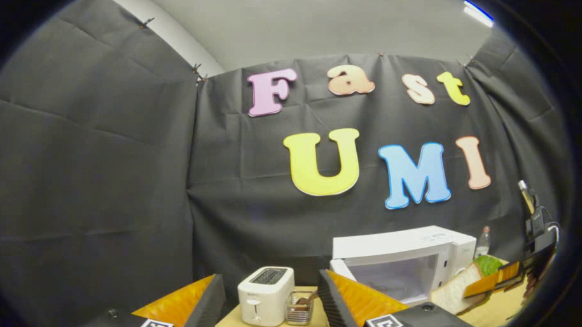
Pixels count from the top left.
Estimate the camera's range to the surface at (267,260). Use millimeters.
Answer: ~793 mm
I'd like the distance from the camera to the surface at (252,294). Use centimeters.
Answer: ~43.5 cm
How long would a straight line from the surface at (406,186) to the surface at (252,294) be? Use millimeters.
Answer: ~794 mm
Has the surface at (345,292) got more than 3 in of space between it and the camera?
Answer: yes
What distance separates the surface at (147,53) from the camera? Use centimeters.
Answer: ~73.0 cm
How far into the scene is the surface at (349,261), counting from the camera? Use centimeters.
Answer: ~45.0 cm
